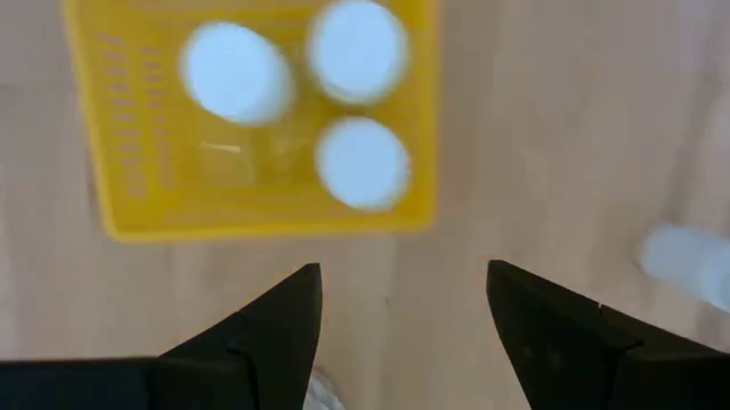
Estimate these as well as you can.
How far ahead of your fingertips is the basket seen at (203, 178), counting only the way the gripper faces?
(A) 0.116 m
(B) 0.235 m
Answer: A
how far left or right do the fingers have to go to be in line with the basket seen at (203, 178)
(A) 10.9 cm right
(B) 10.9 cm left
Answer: B
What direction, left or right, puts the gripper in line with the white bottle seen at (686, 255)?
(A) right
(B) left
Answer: A
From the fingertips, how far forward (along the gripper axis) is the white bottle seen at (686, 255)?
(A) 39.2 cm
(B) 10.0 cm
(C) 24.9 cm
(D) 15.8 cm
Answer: B
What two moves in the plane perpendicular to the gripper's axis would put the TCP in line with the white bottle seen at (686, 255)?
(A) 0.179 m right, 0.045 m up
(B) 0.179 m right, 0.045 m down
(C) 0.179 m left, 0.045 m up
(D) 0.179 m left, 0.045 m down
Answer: B
